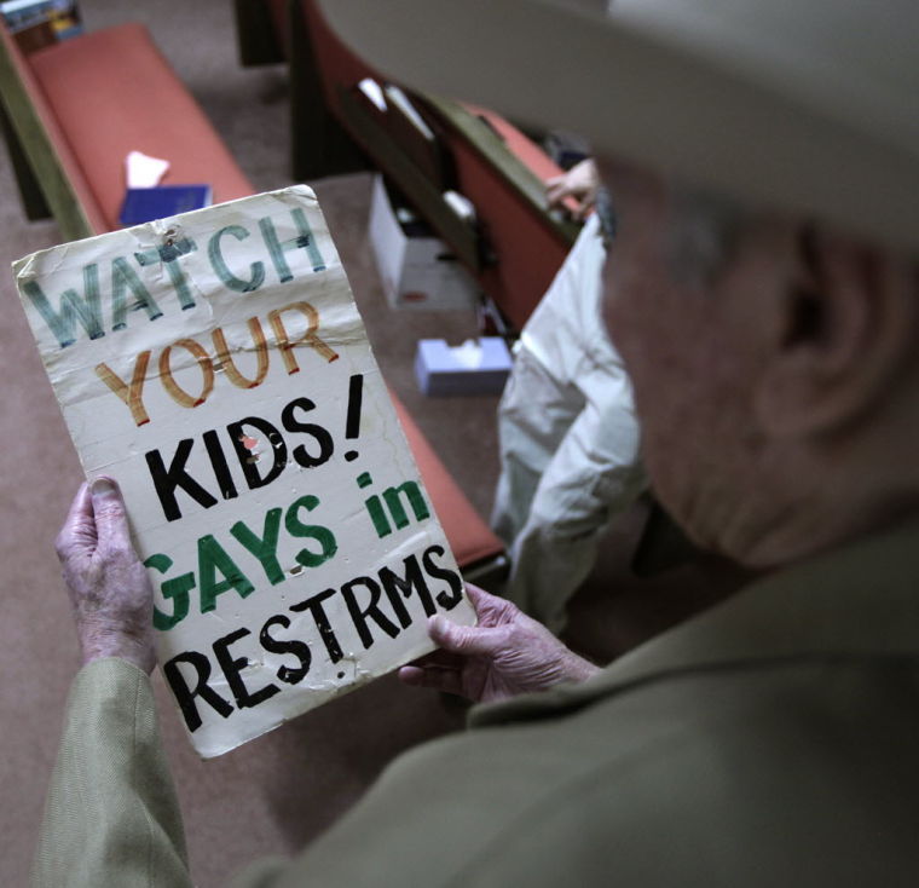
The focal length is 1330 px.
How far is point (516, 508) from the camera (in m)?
2.45
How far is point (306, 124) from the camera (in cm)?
338.0
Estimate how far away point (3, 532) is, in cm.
258.9
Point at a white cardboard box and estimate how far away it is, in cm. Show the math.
Pixel: (416, 264)
Edges: (370, 205), (457, 309)
Size in the image = √((457 - 370)² + (309 - 205)²) = 136 px
Actual size ≈ 32.0 cm
Depth = focal length · actual size / size in the image = 1330 · 32.0 / 136 = 312.9 cm
